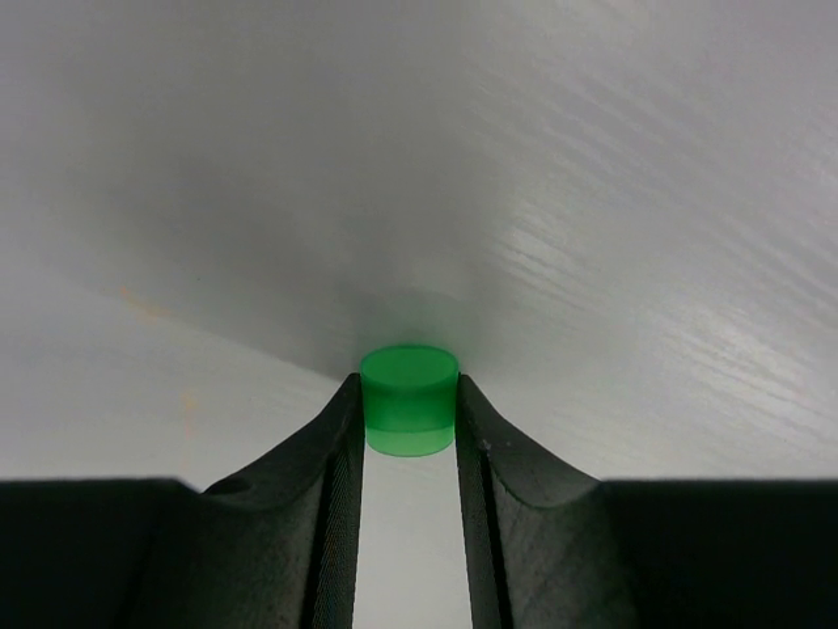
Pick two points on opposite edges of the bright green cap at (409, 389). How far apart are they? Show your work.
Real size ≈ 3.1 cm
Endpoints: (409, 345), (409, 456)
Apparent size = 456 - 345 = 111 px
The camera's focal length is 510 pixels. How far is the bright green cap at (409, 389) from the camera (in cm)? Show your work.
Distance = focal length · real size / apparent size = 510 · 3.1 / 111 = 14.2 cm
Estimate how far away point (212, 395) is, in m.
0.155
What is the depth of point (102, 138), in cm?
11.2
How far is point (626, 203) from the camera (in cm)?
11.9
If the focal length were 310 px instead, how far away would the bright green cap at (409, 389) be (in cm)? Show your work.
Distance = focal length · real size / apparent size = 310 · 3.1 / 111 = 8.7 cm
